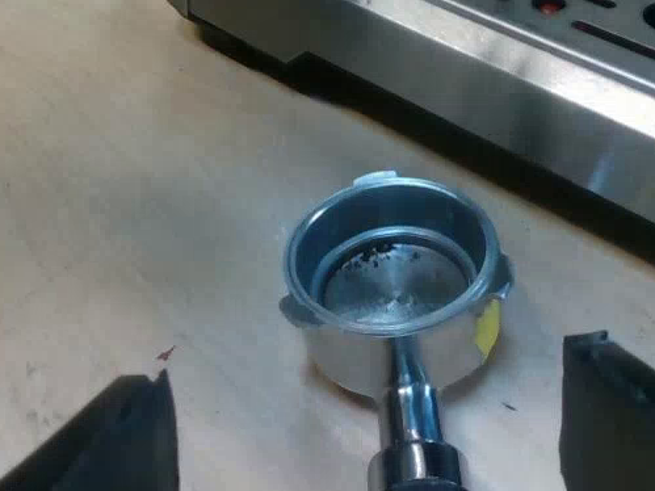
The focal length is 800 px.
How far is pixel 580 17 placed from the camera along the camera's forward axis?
0.844ft

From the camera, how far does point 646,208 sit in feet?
0.782

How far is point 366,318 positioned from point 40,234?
0.127 meters

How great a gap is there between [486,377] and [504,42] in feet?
0.347

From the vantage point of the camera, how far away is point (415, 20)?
0.268 m

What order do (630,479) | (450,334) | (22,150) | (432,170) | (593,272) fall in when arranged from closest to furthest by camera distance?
(630,479), (450,334), (593,272), (432,170), (22,150)

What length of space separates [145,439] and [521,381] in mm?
155

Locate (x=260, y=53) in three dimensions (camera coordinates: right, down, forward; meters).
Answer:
(-0.027, -0.078, 0.325)

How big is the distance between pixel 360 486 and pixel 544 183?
13.2cm

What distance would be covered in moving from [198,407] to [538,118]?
13.6 centimetres

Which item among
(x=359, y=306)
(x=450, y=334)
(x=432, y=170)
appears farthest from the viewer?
(x=432, y=170)

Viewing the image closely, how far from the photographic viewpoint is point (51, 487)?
81mm

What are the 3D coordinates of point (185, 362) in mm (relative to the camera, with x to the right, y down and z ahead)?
(-43, 36, 249)

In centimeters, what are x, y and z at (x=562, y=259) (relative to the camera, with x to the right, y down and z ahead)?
(7.8, 0.5, 26.5)

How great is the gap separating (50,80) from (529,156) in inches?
8.10

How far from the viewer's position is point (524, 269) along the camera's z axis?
0.263 meters

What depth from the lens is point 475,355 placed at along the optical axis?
21.9 centimetres

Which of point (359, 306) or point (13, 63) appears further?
point (13, 63)

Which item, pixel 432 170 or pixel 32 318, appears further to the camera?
pixel 432 170

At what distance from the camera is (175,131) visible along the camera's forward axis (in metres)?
0.319

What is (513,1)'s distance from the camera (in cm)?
26.6

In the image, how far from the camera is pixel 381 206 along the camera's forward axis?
0.798 feet

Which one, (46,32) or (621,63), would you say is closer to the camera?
(621,63)
